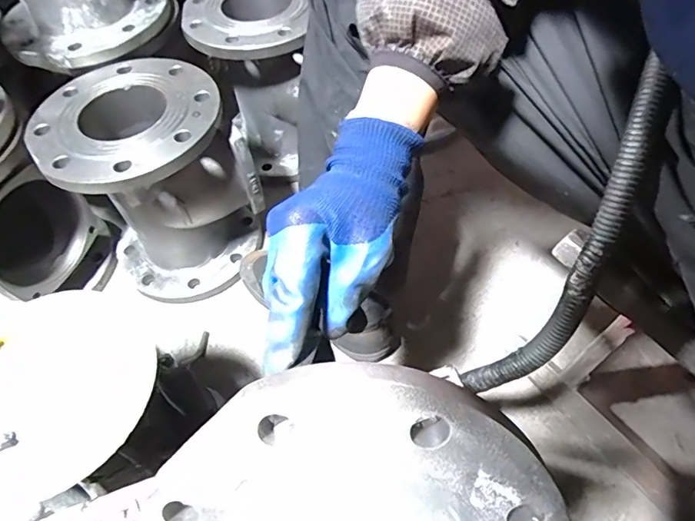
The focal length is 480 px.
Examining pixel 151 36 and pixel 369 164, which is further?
pixel 151 36

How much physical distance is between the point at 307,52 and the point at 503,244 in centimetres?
40.7

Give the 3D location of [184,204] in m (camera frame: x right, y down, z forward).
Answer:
(-0.200, -0.068, 0.584)

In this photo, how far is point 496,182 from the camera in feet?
2.495

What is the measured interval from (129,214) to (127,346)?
0.178 metres

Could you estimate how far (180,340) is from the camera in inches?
25.28

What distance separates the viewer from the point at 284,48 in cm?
62.6

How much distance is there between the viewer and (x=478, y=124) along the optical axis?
40.5 centimetres

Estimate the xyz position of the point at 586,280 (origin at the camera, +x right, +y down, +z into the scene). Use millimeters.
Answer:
(168, 14, 335)

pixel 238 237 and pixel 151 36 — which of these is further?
pixel 238 237

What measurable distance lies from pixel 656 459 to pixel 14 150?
0.761 m

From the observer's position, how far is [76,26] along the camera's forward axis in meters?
0.591

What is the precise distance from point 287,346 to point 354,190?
10.1 centimetres

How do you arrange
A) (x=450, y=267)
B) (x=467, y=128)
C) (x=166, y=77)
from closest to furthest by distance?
(x=467, y=128) < (x=166, y=77) < (x=450, y=267)

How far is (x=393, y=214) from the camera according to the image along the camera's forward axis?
0.300 m

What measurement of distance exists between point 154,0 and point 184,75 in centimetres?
16.4

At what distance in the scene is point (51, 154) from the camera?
503 mm

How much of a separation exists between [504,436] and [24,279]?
0.623 meters

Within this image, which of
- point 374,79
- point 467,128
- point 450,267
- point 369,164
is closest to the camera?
point 369,164

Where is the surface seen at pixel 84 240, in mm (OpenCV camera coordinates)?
(-358, -27, 651)

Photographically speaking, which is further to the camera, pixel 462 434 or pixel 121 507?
pixel 121 507

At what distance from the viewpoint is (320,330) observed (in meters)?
0.300

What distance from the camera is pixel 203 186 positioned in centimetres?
58.4
